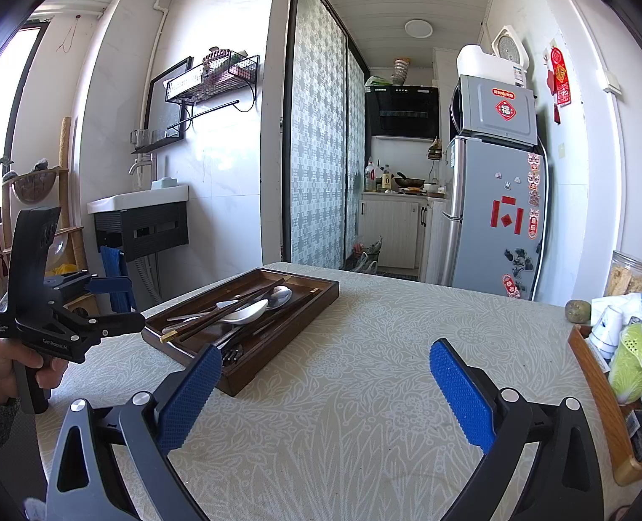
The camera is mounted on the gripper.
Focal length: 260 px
farthest of the point at [165, 273] and the point at [336, 115]	the point at [336, 115]
farthest of the point at [172, 159] and the point at [341, 485]	the point at [172, 159]
farthest of the point at [305, 291] and the point at [334, 413]	the point at [305, 291]
true distance the point at [172, 159] to the point at [334, 413]	46.7 inches
the point at [301, 357] depth estimate	11.2 inches
3D distance between the point at [301, 357] and the point at [165, 273]	46.3 inches
